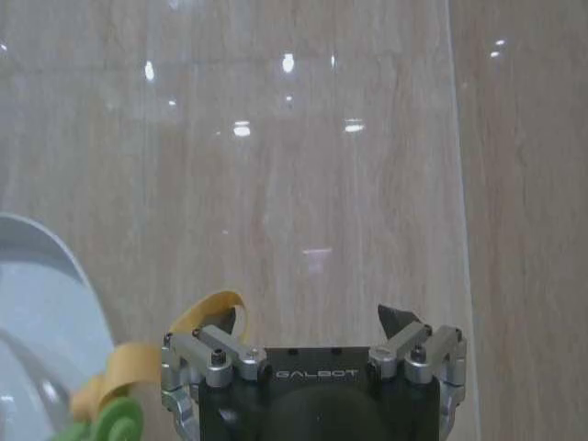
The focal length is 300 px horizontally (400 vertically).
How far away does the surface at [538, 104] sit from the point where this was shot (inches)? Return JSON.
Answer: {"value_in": 13.1}
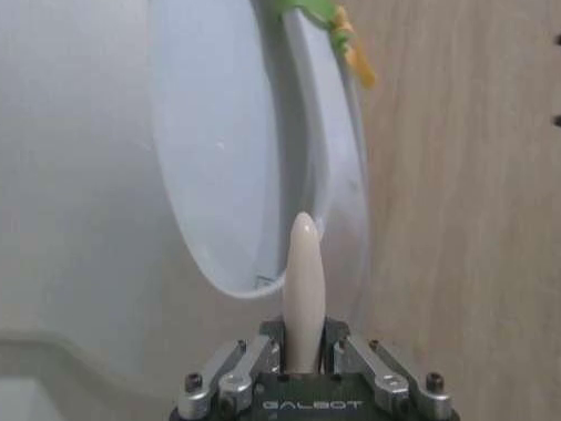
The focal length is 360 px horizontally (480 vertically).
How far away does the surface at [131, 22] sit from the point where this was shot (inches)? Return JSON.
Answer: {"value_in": 8.4}
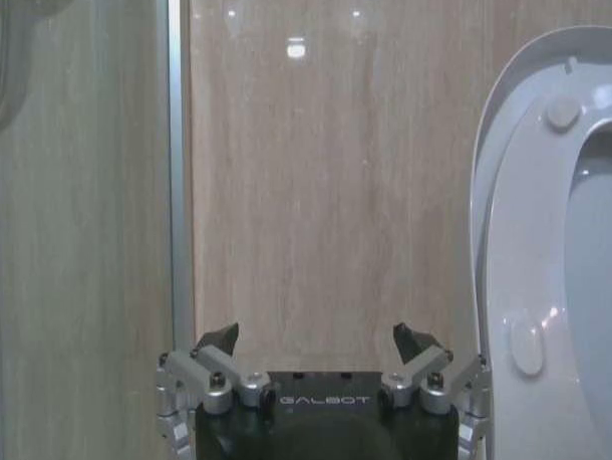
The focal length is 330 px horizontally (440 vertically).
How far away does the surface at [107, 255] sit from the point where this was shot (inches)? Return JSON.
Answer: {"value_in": 24.1}
